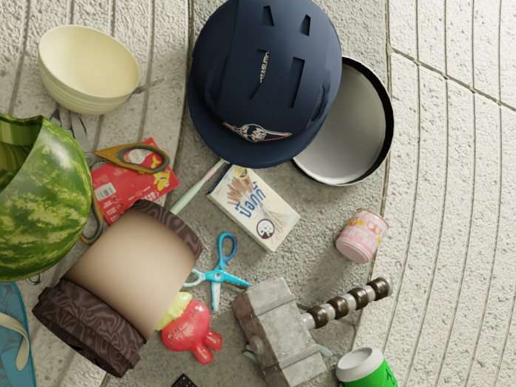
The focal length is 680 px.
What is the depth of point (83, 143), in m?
1.027
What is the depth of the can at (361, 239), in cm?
118.9
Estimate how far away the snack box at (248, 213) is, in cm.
114.1
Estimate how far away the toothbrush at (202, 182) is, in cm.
111.4
